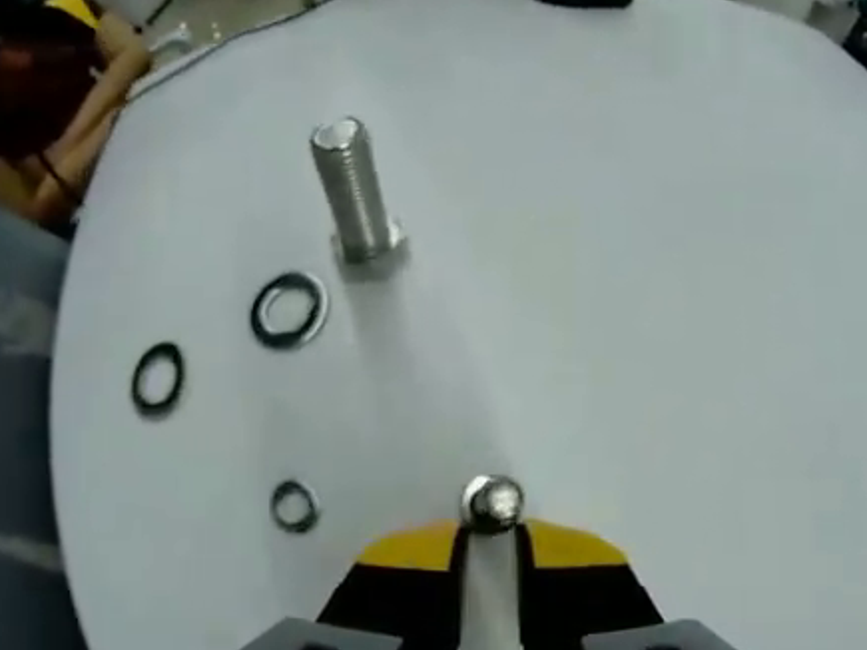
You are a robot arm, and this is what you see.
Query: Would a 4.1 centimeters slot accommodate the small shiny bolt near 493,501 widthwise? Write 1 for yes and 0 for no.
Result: 1
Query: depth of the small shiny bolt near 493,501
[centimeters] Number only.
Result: 13.1
